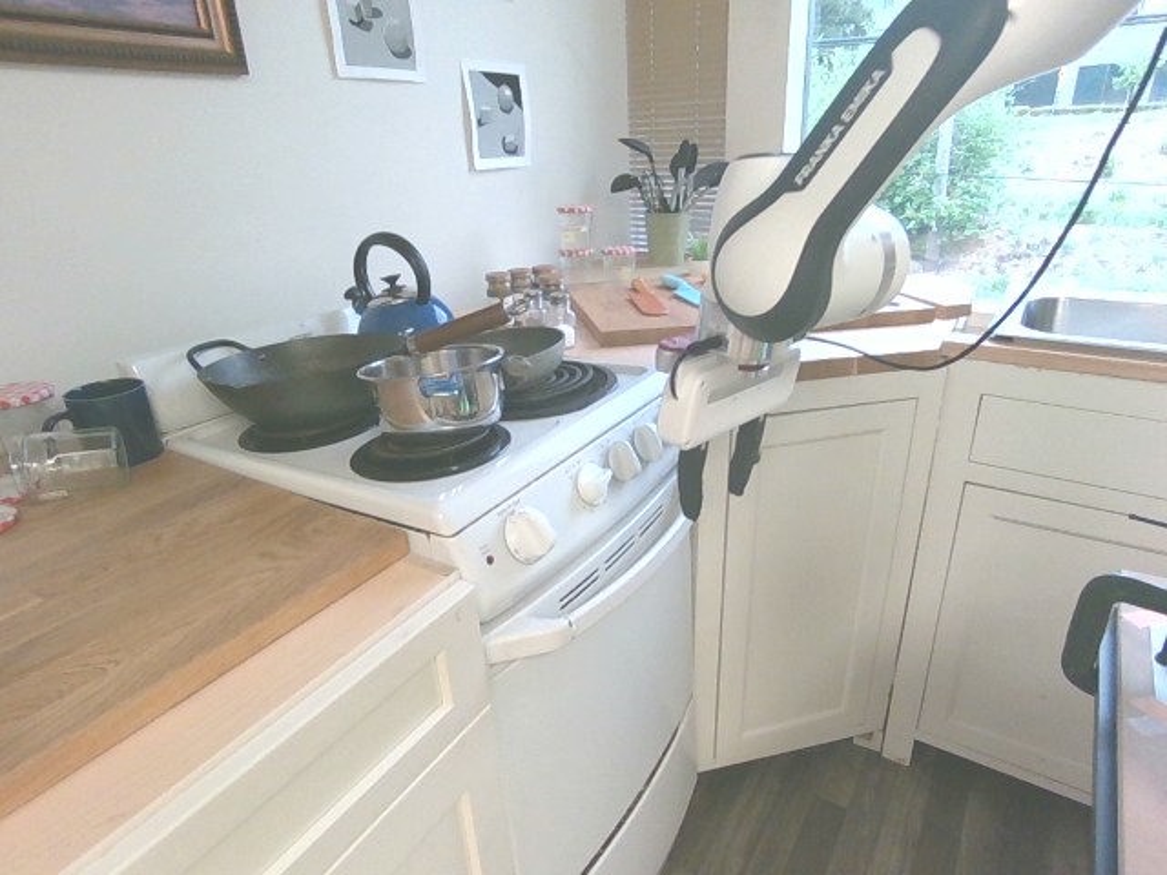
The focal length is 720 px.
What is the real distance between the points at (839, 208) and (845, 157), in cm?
3.2
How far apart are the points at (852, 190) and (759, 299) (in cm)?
9.5
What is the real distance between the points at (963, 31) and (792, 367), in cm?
38.5
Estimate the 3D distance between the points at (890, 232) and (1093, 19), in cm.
18.5
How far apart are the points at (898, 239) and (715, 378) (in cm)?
18.9
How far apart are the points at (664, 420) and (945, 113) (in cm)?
32.8
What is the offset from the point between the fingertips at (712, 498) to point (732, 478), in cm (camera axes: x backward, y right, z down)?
-2.5, 2.7, -2.1
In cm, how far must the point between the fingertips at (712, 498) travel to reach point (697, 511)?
4.7
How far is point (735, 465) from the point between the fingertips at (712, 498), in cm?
4.9
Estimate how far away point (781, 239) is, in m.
0.514
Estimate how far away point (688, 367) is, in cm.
65.5
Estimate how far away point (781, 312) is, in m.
0.528
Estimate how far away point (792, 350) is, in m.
0.745
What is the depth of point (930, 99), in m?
0.442
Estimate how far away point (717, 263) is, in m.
0.556
